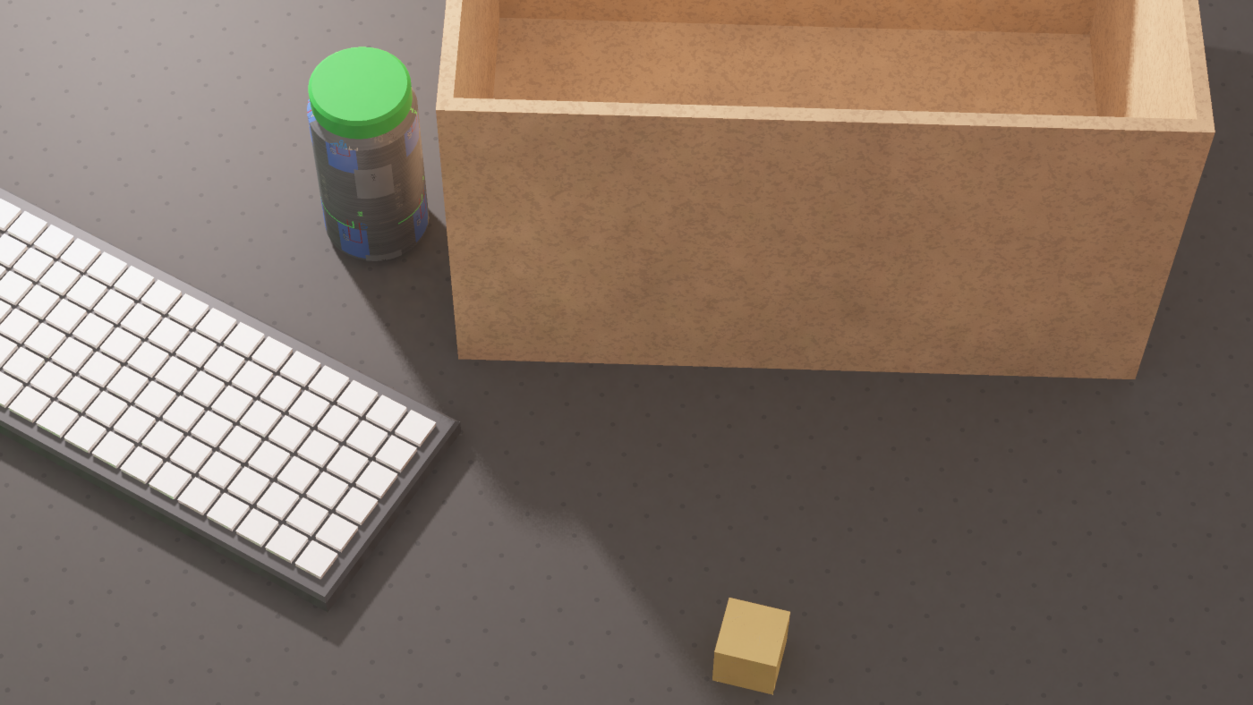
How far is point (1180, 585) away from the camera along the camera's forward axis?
131.4cm

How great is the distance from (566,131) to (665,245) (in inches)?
4.16

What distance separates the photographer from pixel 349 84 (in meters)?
1.337

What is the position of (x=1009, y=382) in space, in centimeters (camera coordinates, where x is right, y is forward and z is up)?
(21.4, 138.5, -1.7)

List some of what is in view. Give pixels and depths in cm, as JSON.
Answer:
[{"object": "cube", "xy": [751, 646], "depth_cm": 125.7}]

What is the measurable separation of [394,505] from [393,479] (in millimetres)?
15

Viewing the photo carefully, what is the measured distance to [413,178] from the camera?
1382 mm

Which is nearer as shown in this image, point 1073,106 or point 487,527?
point 487,527

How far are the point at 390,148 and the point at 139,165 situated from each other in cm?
20.3

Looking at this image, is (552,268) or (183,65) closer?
(552,268)

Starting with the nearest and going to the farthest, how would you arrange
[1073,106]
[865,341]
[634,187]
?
1. [634,187]
2. [865,341]
3. [1073,106]

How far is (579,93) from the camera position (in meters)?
1.496

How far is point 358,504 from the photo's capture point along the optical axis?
132.0 centimetres

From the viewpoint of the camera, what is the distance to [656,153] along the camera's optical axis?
1.232 metres

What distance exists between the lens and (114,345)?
1375 mm

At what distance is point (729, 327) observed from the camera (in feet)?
4.454

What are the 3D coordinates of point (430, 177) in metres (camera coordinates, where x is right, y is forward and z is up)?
(-0.116, 1.464, 0.104)

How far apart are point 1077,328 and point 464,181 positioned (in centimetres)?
34.9
